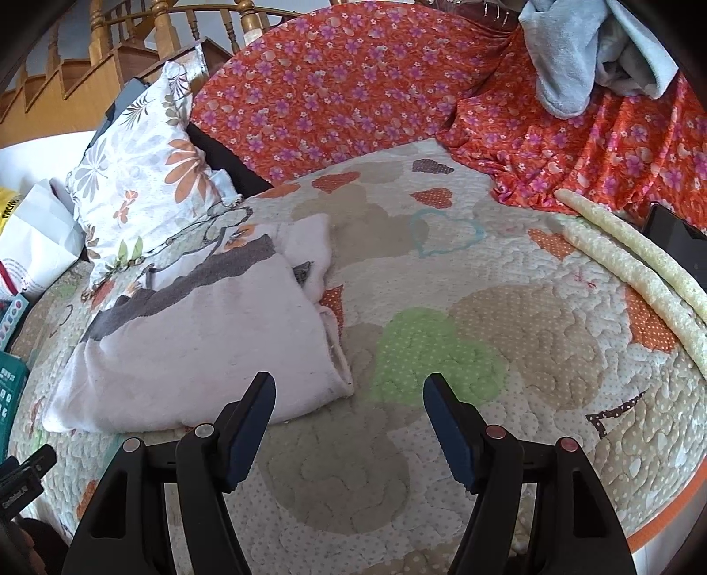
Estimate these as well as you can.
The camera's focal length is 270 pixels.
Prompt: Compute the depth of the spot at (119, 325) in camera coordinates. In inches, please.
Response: It's about 9.6 in away.

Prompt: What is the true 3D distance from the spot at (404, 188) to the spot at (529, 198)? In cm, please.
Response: Roughly 17.9 cm.

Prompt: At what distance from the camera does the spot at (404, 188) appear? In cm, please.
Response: Roughly 36.3 cm from the viewpoint.

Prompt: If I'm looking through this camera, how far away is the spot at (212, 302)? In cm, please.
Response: I'd estimate 22.8 cm.

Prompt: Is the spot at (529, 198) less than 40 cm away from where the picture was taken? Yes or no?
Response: yes

